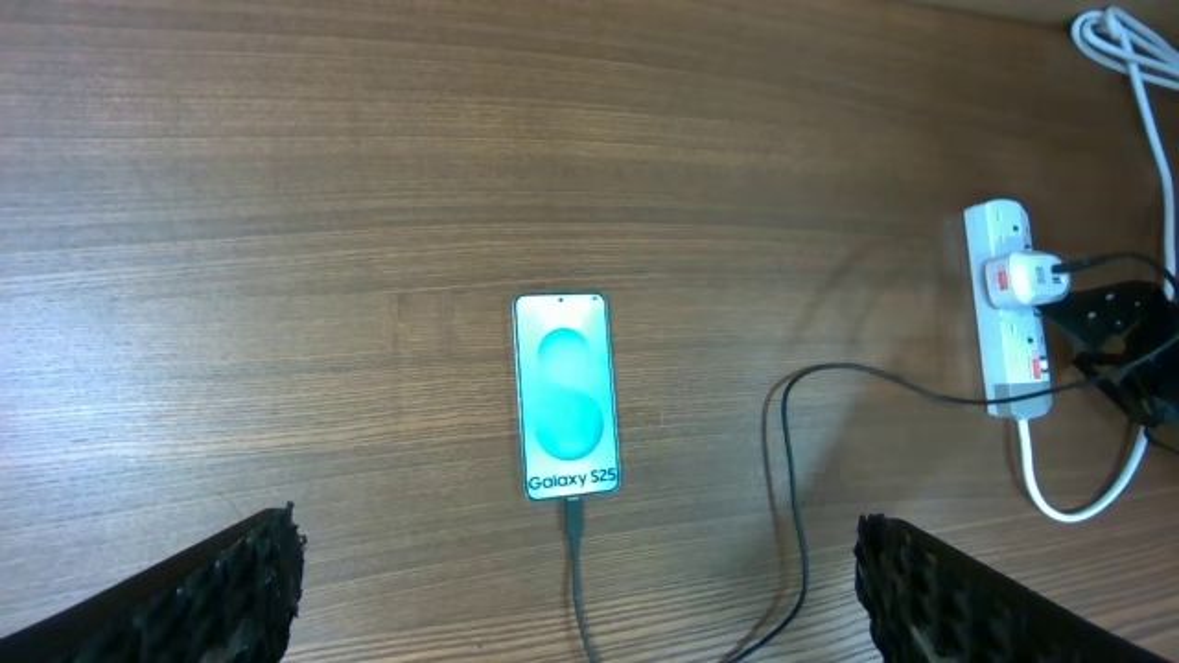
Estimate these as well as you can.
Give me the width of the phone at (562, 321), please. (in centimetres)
7.0 cm.
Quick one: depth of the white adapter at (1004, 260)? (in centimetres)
52.6 cm.
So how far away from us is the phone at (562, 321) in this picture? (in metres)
0.436 m.
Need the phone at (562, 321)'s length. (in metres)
0.143 m.
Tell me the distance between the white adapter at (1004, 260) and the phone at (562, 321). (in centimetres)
40.3 cm.
